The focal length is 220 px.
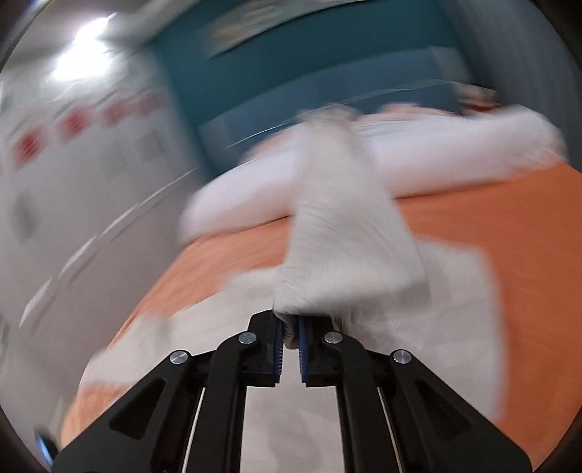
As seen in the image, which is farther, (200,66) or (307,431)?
(200,66)

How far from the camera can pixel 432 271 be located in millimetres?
307

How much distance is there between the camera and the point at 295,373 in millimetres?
257

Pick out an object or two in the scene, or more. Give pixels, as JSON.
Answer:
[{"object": "jacket", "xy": [346, 247]}]

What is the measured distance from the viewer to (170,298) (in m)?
0.62

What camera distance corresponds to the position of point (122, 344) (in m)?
0.43

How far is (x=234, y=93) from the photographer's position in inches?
56.01

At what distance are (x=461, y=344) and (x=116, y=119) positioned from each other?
2.07 meters

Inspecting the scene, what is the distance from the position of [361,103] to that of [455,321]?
136.6 cm

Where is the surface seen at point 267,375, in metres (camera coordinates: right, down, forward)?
(-0.009, 0.047, 0.067)

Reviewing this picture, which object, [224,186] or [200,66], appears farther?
[200,66]

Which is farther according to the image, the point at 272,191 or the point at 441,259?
the point at 272,191

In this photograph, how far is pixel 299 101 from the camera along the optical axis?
50.84 inches

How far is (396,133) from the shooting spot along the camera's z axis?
558mm

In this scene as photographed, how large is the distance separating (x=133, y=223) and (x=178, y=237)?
1.415 ft

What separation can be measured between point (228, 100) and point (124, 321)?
5.622 feet

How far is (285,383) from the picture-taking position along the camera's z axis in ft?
0.80

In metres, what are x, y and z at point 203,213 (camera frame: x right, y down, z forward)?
(-0.367, -0.100, 0.884)
